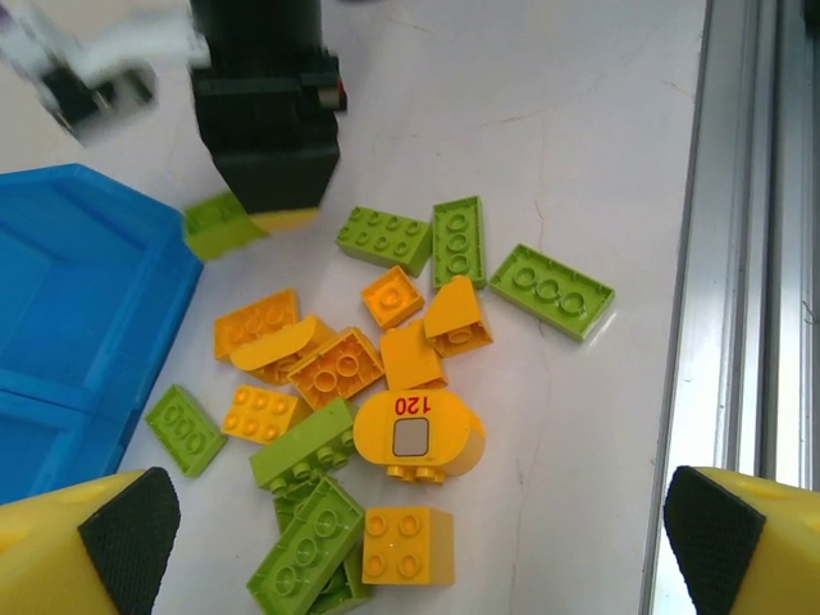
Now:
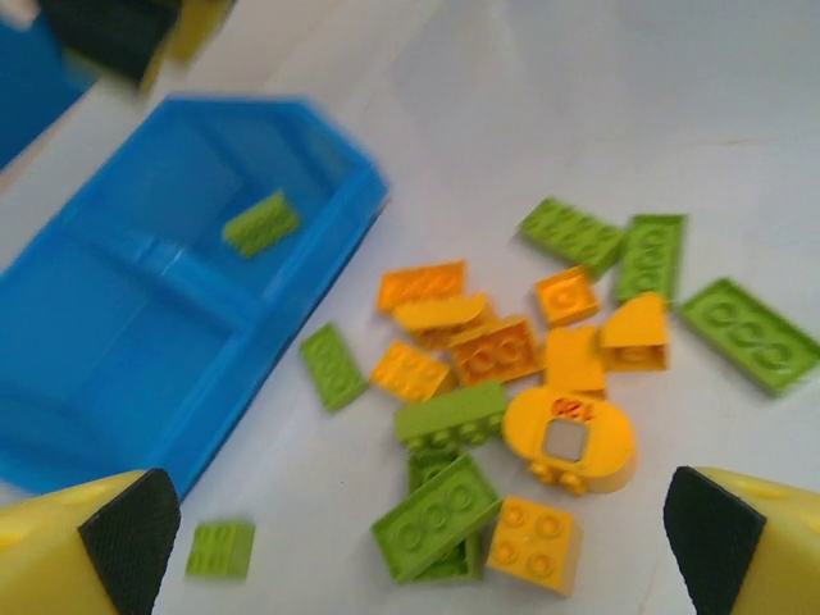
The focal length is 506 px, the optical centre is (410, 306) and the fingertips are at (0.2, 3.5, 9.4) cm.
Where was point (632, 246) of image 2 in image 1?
[440, 235]
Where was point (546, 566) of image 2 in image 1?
[413, 565]
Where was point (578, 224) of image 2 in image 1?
[386, 227]
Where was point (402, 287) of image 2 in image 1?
[237, 329]
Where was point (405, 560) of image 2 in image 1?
[287, 605]
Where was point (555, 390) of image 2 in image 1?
[394, 391]
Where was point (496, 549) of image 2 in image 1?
[367, 564]
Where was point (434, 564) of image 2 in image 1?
[319, 598]
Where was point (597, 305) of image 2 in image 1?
[421, 298]
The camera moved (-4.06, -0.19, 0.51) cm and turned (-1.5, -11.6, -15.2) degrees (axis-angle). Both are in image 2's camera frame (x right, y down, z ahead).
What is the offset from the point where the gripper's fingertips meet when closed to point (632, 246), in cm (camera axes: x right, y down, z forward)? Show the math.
In image 1: (440, 235)
Lens distortion: small
With the camera's turn undone = (440, 235) rotated by (1.5, 11.6, 15.2) degrees = (565, 243)
Shift in x = 565 − 632 = -67 px
Pixels from centre = 565 − 410 = 155 px
Depth = (focal length × move right − pixels from centre × move ahead) ÷ shift = (506 × (-4.06) − 155 × 0.51) ÷ (-67) = (-2054.36 − 79.05) ÷ (-67) = -2133.41 ÷ (-67) = 31.8 cm
Right of the camera = (x − centre x) × depth ÷ focal length = (632 − 410) × 31.8 ÷ 506 = 14.0 cm
Down from the camera = (y − centre y) × depth ÷ focal length = (246 − 306) × 31.8 ÷ 506 = -3.8 cm
Offset = (right, down, depth) − fingertips = (14.0, -3.8, 31.8) − (0.2, 3.5, 9.4) = (13.8, -7.3, 22.4) cm
Between the fingers? no
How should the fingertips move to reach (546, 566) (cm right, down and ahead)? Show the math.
In image 1: (413, 565)
Lens distortion: small
With the camera's turn undone = (413, 565) rotated by (1.5, 11.6, 15.2) degrees = (448, 556)
Shift in x = 448 − 546 = -98 px
Pixels from centre = 448 − 410 = 38 px
Depth = (focal length × move right − pixels from centre × move ahead) ÷ shift = (506 × (-4.06) − 38 × 0.51) ÷ (-98) = (-2054.36 − 19.38) ÷ (-98) = -2073.74 ÷ (-98) = 21.2 cm
Right of the camera ≈ 5.7 cm
Down from the camera ≈ 11.1 cm
Offset = (right, down, depth) − fingertips = (5.7, 11.1, 21.2) − (0.2, 3.5, 9.4) = (5.5, 7.6, 11.8) cm
Between the fingers? no
